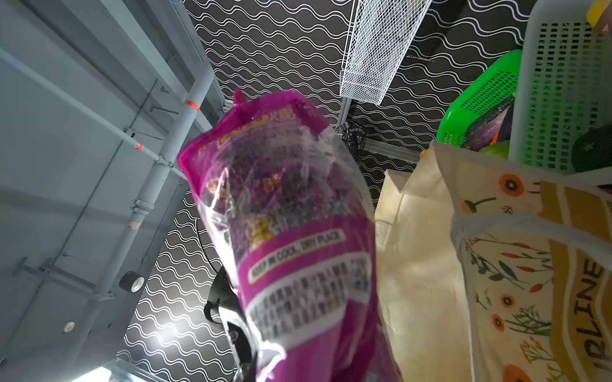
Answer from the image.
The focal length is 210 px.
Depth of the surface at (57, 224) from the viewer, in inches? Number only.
75.0

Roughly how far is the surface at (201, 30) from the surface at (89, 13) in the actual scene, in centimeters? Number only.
196.1

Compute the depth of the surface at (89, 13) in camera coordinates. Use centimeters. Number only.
177.3

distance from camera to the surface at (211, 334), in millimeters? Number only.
72

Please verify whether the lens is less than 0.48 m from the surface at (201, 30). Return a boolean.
false

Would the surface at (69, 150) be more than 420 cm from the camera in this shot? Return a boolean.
false

